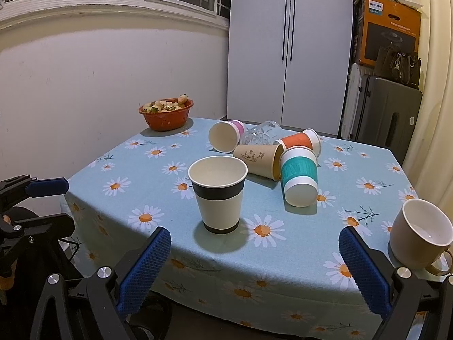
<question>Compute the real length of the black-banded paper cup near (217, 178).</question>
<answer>0.105 m</answer>
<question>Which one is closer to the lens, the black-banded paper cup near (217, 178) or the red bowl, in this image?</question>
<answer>the black-banded paper cup</answer>
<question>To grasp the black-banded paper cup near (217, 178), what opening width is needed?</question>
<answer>0.061 m</answer>
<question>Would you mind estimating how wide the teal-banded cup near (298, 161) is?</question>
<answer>0.059 m</answer>
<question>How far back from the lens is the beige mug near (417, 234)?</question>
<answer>0.190 m</answer>
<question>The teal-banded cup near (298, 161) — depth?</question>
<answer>0.347 m</answer>
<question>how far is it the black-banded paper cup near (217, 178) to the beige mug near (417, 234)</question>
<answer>0.279 m</answer>
